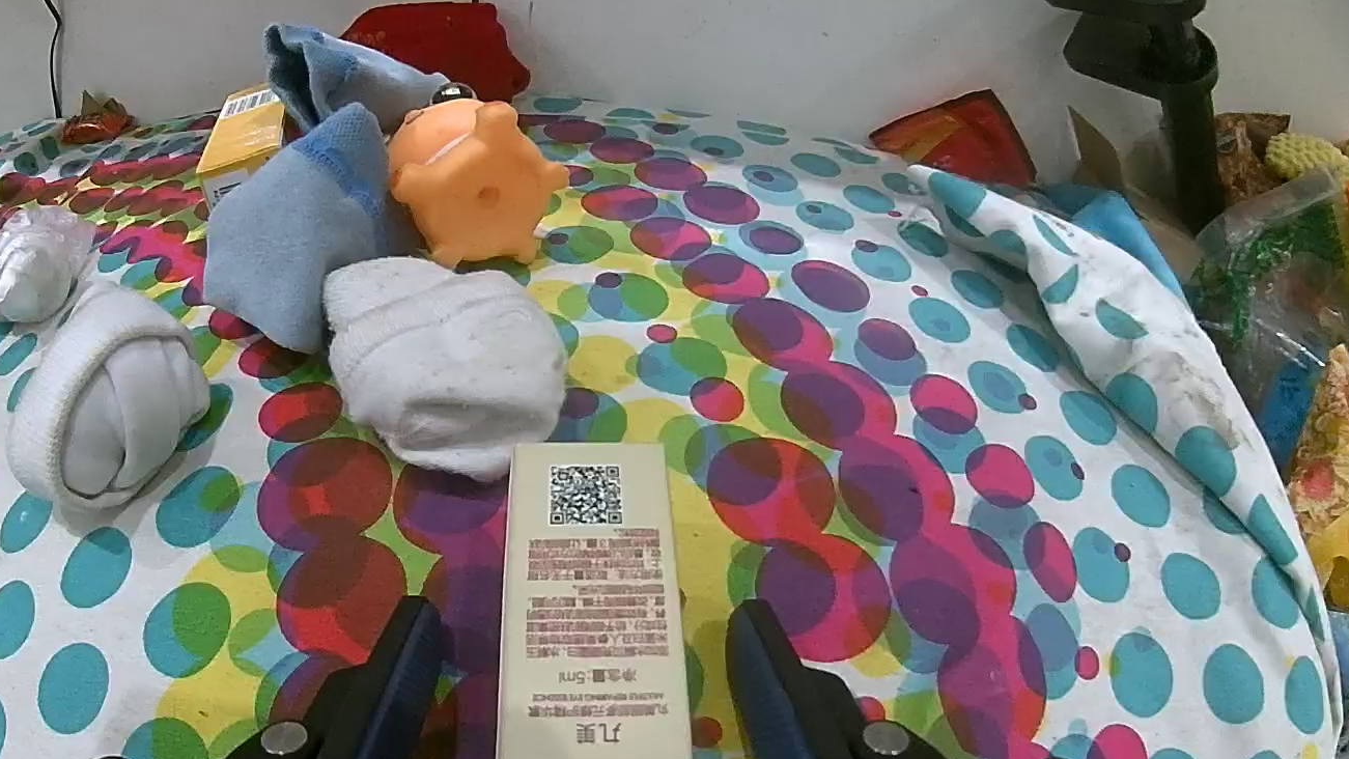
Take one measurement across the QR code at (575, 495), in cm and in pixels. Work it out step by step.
Real size: about 1.3 cm
Opposite edges: (549, 495), (621, 495)
Size in the image = 621 - 549 = 72 px
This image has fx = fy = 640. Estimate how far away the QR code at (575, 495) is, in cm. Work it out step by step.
Depth = focal length * real size / size in the image = 640 * 1.3 / 72 = 11.6 cm
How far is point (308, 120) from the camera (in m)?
0.173
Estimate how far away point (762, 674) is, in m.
0.092
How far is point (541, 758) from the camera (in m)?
0.088
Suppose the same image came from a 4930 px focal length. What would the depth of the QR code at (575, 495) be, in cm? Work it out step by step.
Depth = focal length * real size / size in the image = 4930 * 1.3 / 72 = 89.0 cm
